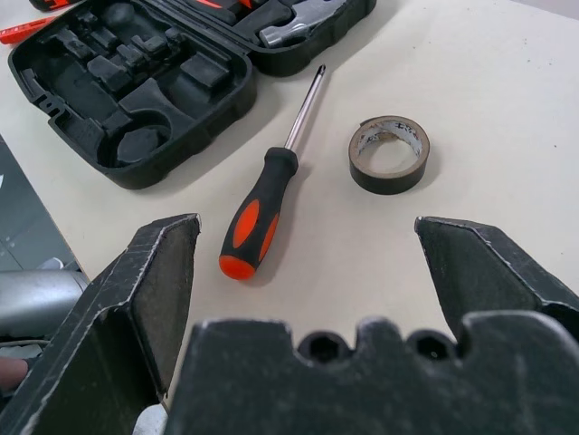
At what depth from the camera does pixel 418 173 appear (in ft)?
0.696

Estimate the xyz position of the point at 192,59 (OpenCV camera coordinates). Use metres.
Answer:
(-0.079, -0.133, 0.306)

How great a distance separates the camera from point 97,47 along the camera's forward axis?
1.145ft

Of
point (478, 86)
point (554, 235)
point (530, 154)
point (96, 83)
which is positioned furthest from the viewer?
point (96, 83)

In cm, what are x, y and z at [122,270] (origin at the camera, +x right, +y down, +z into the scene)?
(-2.9, 1.0, 6.5)

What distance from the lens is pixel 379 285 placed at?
0.195 meters

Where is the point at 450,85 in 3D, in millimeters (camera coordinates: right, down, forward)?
(117, -91, 250)

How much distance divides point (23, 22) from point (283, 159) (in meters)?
0.424

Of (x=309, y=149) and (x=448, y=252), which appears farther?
(x=309, y=149)

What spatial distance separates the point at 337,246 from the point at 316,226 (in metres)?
0.019

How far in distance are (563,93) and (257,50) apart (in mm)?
210

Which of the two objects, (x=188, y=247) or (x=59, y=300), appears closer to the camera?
(x=188, y=247)

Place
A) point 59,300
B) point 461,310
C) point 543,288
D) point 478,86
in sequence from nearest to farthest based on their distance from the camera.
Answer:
point 543,288 → point 461,310 → point 478,86 → point 59,300

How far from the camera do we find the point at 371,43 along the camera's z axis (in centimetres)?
28.9

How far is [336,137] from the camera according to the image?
252mm

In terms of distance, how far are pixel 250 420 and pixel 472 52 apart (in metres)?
0.300

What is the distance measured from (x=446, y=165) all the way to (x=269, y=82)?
0.154 m

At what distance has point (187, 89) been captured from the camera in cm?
29.8

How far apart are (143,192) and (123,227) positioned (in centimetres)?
2.9

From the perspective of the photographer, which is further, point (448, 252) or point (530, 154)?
point (530, 154)

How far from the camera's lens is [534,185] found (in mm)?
202

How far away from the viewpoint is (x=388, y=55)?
0.278 metres

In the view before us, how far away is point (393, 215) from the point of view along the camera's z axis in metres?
0.214
